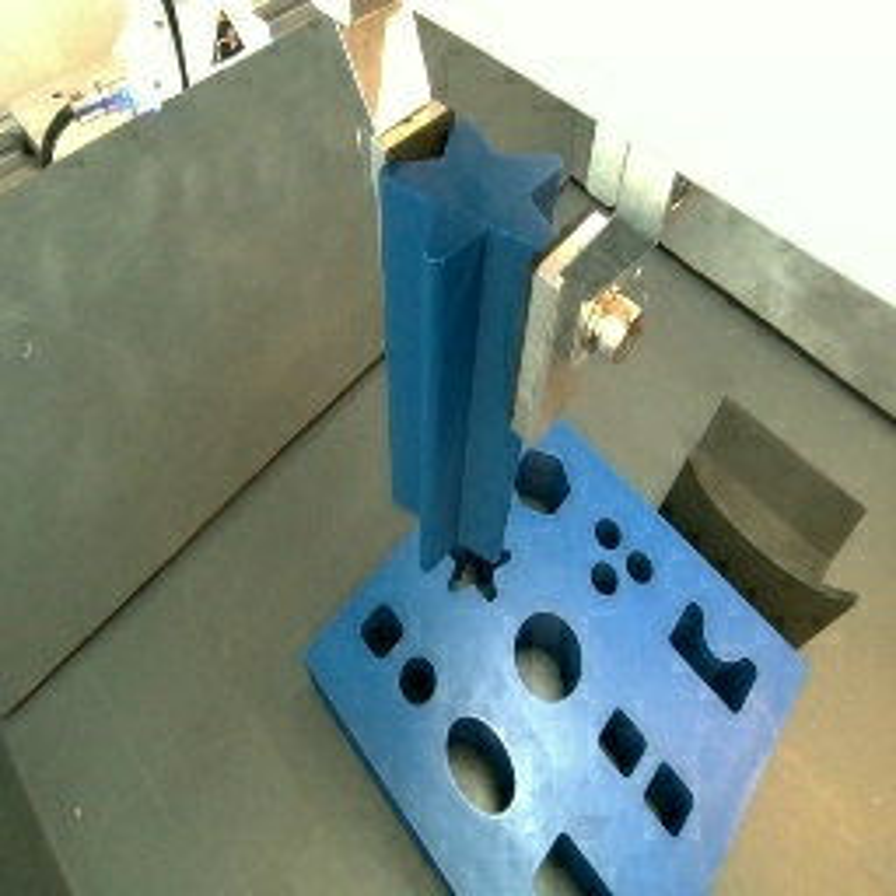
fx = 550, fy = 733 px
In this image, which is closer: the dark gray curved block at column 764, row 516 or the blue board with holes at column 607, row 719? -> the blue board with holes
